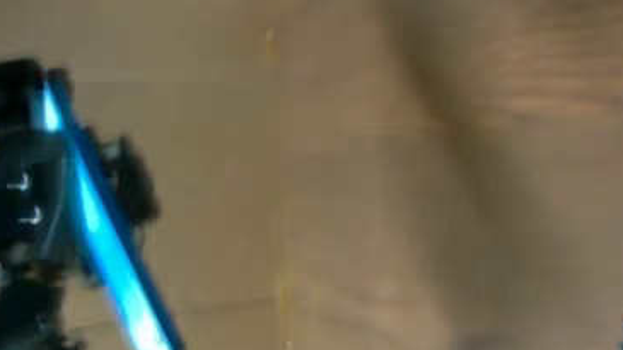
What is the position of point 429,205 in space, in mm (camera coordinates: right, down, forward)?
(120, 31, 561)

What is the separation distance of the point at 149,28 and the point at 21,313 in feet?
2.067

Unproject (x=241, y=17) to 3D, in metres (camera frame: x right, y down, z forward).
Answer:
(-0.121, -0.274, 0.958)

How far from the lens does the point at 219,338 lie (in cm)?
96.5

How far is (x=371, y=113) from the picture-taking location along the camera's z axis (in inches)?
25.90

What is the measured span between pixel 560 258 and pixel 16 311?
1.242 ft

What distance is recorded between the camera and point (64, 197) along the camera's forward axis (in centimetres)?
30.0

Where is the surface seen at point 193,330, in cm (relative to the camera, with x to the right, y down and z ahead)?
(-19.7, 26.0, 94.8)

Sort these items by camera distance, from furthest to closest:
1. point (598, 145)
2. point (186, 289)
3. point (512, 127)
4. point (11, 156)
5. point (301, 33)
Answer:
point (186, 289) > point (301, 33) > point (512, 127) > point (598, 145) > point (11, 156)

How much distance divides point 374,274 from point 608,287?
33.4cm

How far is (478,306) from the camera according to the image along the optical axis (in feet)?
1.643

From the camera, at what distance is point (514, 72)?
439 millimetres

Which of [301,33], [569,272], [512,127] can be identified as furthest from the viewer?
[301,33]

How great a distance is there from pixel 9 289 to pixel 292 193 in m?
0.575

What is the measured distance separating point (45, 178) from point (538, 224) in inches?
13.67

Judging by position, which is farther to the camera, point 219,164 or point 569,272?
point 219,164

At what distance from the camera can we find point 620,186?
0.358 meters

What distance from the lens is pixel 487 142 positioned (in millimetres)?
475

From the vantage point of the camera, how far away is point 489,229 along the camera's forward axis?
0.481 metres

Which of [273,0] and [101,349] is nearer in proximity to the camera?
[101,349]

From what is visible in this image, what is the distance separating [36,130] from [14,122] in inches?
0.53

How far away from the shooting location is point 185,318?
94.2 cm

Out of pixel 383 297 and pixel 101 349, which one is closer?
pixel 383 297
